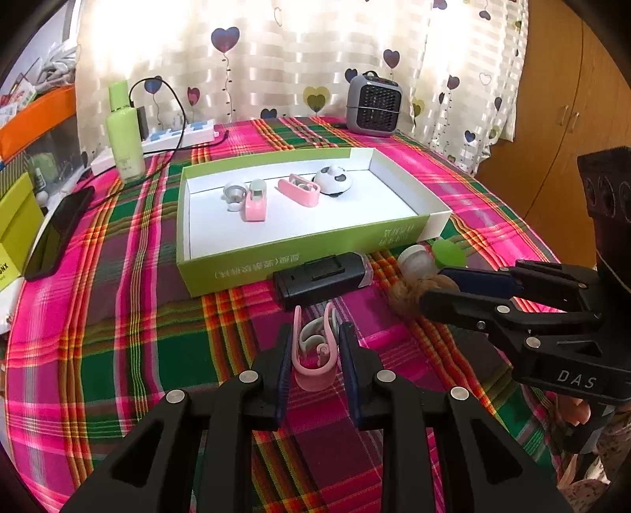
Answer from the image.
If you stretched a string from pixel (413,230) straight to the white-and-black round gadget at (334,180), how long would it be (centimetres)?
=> 10.2 cm
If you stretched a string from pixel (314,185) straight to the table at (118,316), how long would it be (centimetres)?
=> 21.5 cm
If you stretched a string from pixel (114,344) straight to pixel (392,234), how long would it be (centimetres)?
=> 23.2 cm
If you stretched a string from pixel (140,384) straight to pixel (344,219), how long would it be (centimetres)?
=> 22.0 cm
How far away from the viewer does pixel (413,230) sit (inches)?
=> 8.0 in, roughly.
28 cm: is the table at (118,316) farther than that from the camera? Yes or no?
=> No.
